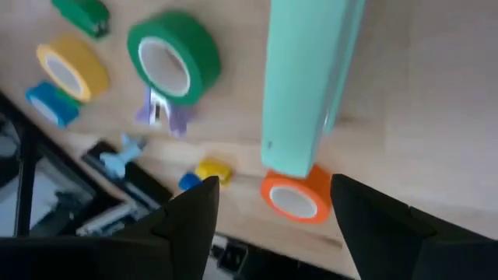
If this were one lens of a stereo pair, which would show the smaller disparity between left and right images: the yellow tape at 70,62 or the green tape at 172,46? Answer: the yellow tape
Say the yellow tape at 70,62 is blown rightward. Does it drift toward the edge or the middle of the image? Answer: the middle
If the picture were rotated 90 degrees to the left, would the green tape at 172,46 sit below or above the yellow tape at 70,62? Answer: above
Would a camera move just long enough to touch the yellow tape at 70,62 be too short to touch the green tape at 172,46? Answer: no
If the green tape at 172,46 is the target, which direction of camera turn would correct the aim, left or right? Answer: left
